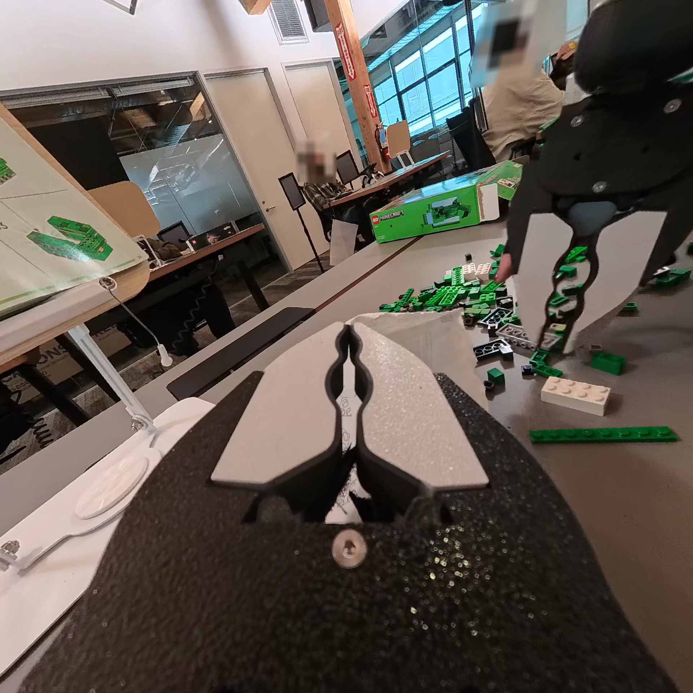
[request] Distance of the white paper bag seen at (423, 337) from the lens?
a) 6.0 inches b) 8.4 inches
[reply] a
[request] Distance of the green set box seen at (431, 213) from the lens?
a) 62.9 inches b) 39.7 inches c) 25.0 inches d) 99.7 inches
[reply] c
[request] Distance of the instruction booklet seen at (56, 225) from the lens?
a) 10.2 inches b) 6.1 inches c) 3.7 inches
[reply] a
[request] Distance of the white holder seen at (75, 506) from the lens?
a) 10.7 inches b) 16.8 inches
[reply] a
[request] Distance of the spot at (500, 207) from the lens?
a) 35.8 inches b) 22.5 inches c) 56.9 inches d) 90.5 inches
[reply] b
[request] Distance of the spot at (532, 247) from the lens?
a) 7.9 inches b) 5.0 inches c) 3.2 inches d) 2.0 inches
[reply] a
